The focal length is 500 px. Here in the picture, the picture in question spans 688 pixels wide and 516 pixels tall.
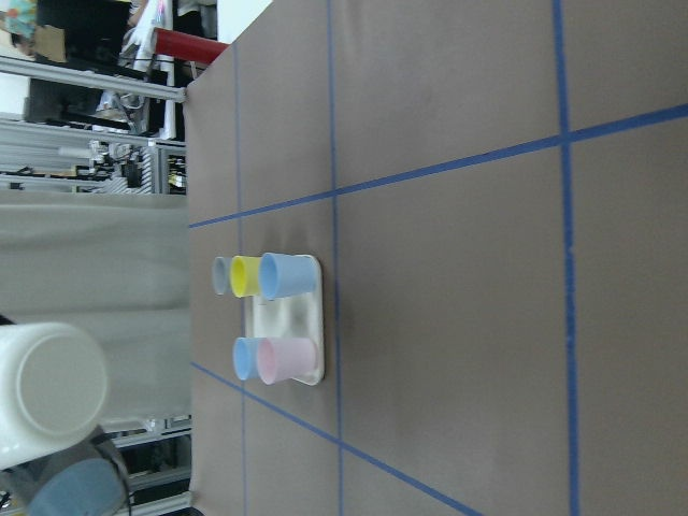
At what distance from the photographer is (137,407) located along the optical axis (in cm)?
192.9

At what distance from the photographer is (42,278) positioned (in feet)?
5.757

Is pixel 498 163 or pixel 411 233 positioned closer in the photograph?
pixel 498 163

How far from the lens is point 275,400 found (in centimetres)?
98.0

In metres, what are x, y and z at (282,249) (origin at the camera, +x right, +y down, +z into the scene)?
(-0.121, -0.012, 0.952)

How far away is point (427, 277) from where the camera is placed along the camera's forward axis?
61.6 centimetres

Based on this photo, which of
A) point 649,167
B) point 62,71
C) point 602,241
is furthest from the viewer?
point 62,71

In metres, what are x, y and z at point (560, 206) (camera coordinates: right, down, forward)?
(0.201, -0.046, 0.464)

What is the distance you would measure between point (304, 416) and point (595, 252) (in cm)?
60.2

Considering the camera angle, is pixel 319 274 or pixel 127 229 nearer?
pixel 319 274

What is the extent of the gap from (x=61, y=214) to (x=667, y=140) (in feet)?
6.190

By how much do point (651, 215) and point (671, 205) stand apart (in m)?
0.016

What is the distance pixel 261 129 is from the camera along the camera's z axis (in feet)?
3.350

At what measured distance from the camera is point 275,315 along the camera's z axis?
97.6 centimetres

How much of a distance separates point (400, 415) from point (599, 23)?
49.7 centimetres

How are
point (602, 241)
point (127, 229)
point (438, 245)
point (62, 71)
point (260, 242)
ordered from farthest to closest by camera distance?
point (127, 229) → point (62, 71) → point (260, 242) → point (438, 245) → point (602, 241)

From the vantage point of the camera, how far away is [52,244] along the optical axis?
5.800ft

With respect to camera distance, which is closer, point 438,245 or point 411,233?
point 438,245

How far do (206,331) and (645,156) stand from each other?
3.747ft

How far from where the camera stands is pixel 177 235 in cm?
201.6

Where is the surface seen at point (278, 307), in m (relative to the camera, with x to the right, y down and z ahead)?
(-0.128, 0.100, 0.962)

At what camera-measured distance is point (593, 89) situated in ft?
1.433

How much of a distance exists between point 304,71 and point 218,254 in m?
0.552
